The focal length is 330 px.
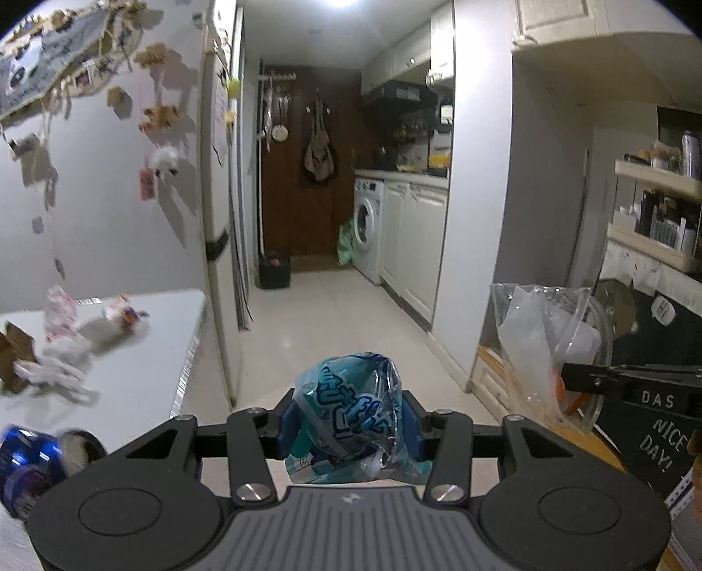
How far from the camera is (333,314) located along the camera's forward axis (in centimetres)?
217.6

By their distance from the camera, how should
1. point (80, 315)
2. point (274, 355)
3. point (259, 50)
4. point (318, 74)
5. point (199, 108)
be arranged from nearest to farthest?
point (80, 315) → point (199, 108) → point (274, 355) → point (259, 50) → point (318, 74)

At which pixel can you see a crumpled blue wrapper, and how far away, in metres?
(349,424), 0.129 metres

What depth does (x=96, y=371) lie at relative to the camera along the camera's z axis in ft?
0.960

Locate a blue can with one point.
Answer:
(26, 461)

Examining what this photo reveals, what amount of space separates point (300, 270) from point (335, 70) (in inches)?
79.84

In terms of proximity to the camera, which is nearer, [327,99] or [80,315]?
[80,315]

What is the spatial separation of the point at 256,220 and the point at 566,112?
2538 millimetres

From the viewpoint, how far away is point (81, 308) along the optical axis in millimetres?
435

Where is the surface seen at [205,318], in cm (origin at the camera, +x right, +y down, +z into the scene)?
(-21.5, -0.4, 45.5)

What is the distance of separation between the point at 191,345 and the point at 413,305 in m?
1.795

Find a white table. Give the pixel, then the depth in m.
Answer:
(145, 352), 0.336 m

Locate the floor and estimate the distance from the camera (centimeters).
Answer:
(334,325), 203.4 centimeters

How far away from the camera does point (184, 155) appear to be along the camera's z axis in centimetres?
81.8

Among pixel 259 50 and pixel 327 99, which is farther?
pixel 327 99

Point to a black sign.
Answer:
(658,435)

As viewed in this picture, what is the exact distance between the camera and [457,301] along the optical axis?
59.51 inches

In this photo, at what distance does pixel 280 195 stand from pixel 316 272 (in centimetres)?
82.0

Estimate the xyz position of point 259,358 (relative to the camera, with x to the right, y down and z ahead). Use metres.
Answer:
(-0.474, 0.199, 1.666)

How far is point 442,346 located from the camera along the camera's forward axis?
1.693 metres

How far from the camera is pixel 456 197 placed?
140.3 centimetres

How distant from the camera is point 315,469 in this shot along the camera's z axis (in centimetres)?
12.8
